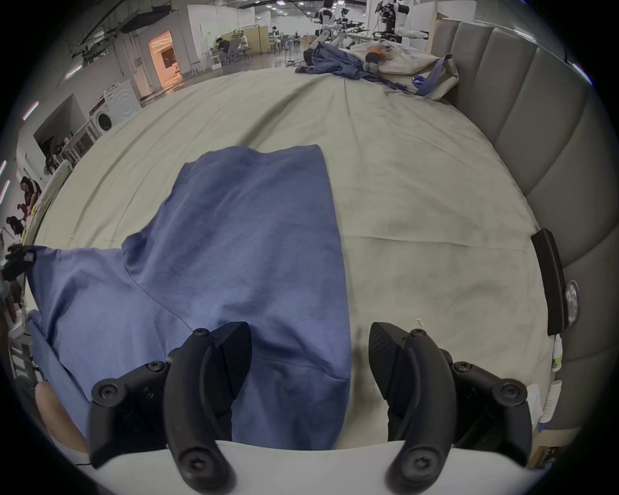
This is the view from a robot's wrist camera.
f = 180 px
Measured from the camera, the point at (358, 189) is 15.8 cm away.
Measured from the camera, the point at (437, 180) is 16.8 cm away.
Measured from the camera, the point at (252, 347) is 10.6 cm away.
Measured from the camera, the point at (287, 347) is 10.3 cm away.
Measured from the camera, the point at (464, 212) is 14.9 cm away.
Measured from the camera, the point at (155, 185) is 17.1 cm away.
